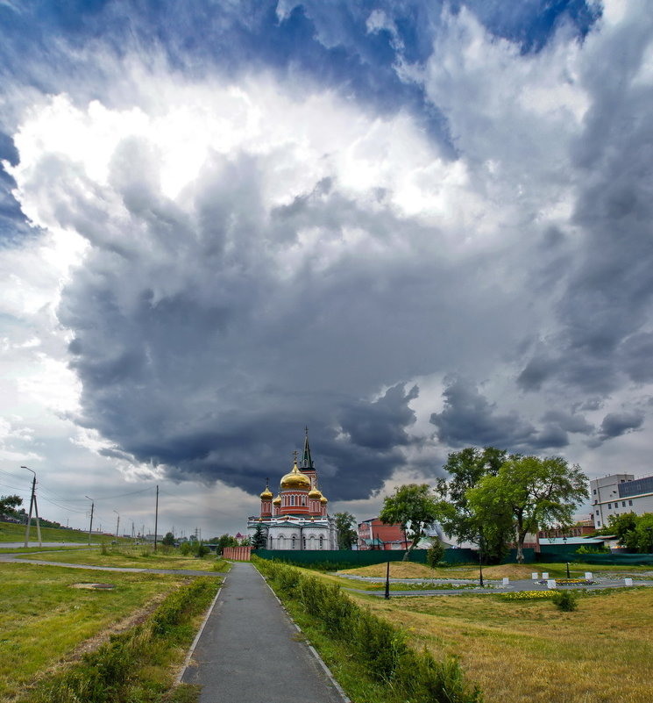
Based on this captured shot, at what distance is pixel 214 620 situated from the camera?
52.3 feet

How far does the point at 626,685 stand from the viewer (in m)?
8.98

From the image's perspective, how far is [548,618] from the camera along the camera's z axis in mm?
18906

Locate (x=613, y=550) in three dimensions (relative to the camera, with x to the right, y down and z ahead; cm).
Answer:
(3864, 2674, 6506)

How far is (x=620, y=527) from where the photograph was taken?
67.5m

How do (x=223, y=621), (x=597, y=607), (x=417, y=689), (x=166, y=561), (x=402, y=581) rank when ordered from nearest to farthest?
(x=417, y=689), (x=223, y=621), (x=597, y=607), (x=402, y=581), (x=166, y=561)

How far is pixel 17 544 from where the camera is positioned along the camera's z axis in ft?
195

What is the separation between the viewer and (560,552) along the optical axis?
205 ft

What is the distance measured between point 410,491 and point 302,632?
47.8 m

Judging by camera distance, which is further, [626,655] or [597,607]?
[597,607]

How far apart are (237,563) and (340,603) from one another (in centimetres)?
4915

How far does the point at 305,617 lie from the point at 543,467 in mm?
40130

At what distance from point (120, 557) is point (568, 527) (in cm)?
4336

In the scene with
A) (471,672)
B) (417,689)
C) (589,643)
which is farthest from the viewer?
(589,643)

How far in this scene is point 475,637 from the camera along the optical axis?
1372 cm

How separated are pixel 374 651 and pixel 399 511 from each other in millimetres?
51393

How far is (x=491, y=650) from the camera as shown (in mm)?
11812

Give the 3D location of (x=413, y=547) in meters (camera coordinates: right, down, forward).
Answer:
(10.39, 23.41, 57.97)

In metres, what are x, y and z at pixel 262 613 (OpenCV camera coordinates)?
(-2.30, 9.42, 17.41)

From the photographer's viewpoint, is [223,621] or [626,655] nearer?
[626,655]

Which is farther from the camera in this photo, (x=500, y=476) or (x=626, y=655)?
(x=500, y=476)

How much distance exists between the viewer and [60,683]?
7.19 m

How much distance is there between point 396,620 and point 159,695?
10335 mm
